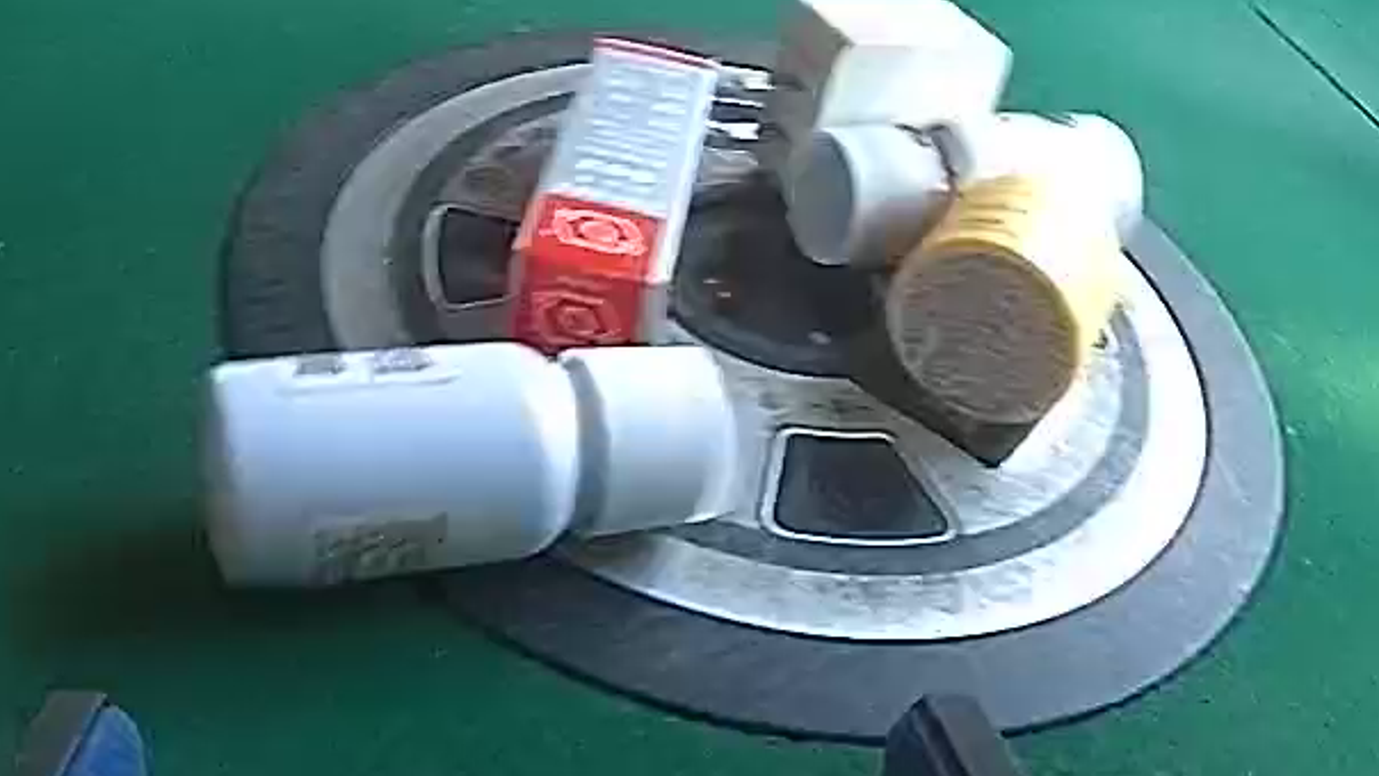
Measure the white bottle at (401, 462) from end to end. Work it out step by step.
Actual span ≈ 8.2 cm
Edges: (203, 478), (740, 437)
Span in the image = √((740 - 203)² + (478 - 437)²) = 539 px
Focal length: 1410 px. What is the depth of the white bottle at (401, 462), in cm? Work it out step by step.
Distance from the camera = focal length · actual span / span in the image = 1410 · 8.2 / 539 = 21.5 cm
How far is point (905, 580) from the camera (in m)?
0.233
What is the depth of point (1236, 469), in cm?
26.7
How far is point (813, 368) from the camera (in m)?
0.273
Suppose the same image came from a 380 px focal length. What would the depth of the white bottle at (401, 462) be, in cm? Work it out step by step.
Distance from the camera = focal length · actual span / span in the image = 380 · 8.2 / 539 = 5.8 cm
